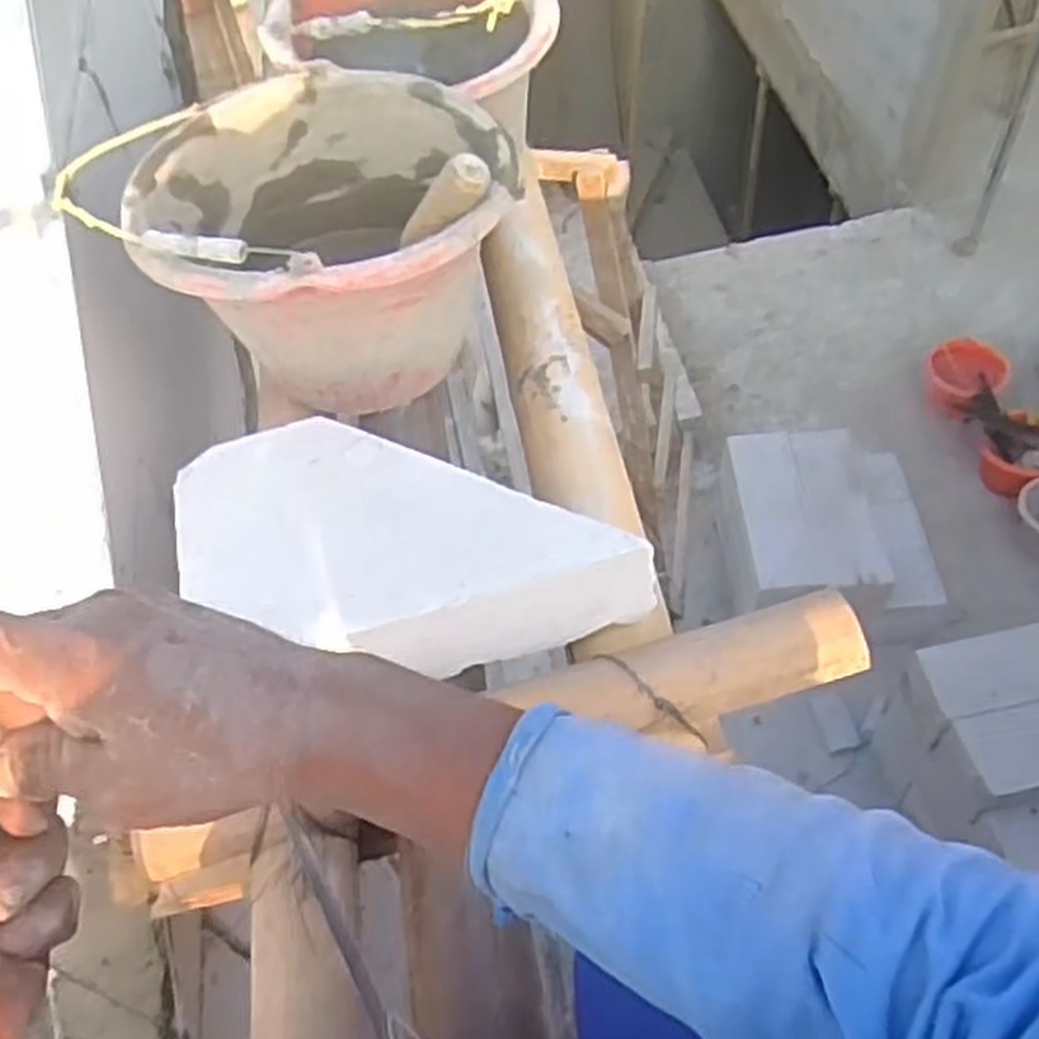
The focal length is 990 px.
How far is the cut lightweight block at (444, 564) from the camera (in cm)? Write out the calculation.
Endpoints: (197, 460), (640, 619)
Actual size ≈ 33.2 cm
Size in the image = √((640 − 197)² + (619 − 460)²) = 471 px
Depth = focal length × actual size / size in the image = 990 × 33.2 / 471 = 69.8 cm
